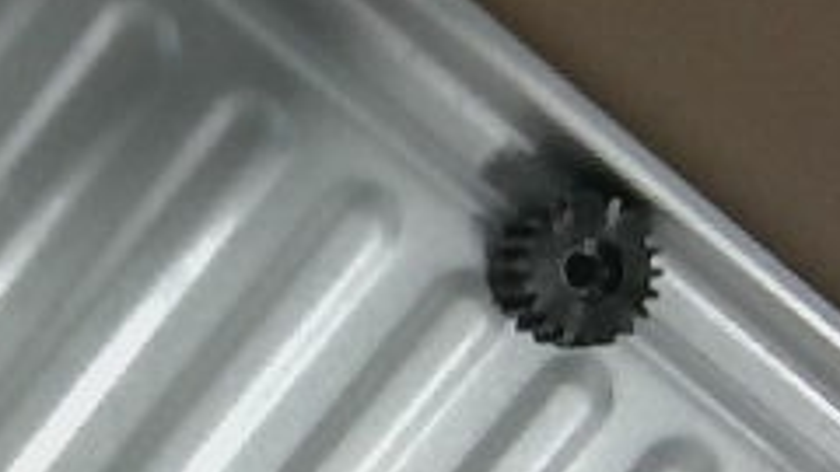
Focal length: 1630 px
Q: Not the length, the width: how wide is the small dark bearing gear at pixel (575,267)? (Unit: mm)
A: about 22 millimeters
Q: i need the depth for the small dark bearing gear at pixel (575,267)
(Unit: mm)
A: about 227 millimeters
